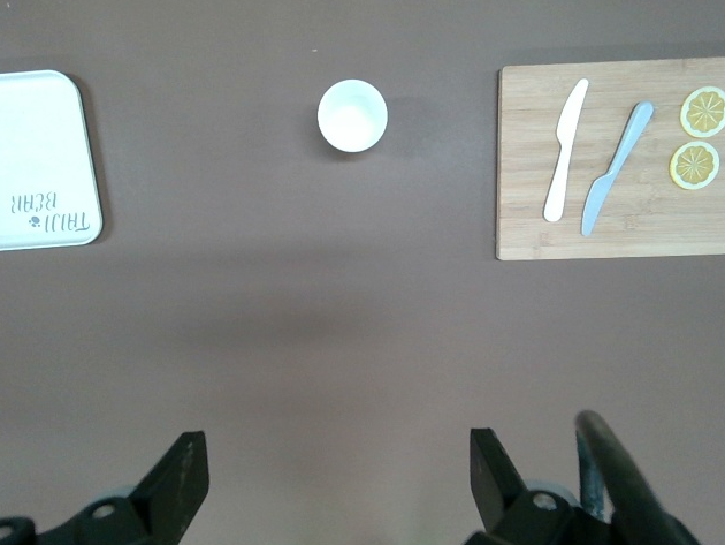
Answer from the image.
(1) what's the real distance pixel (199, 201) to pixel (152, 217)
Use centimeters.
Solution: 6.9
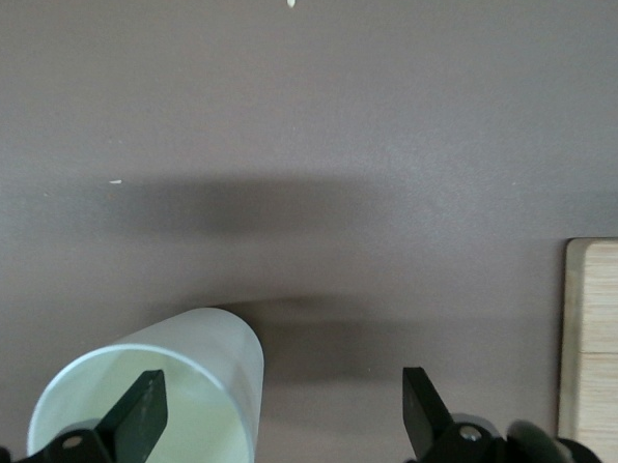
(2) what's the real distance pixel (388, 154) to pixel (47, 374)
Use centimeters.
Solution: 21.5
